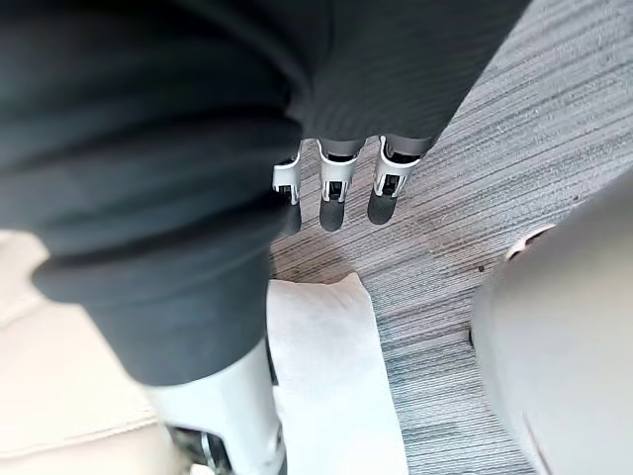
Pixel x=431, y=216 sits 22.6 in from the camera.
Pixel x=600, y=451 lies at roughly 5.2 in from the camera.
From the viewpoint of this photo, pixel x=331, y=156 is 5.6 in away.
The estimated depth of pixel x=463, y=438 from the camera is 18.8 in.
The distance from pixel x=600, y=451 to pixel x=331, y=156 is 7.2 in.
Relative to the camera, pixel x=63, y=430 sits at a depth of 13.2 in.
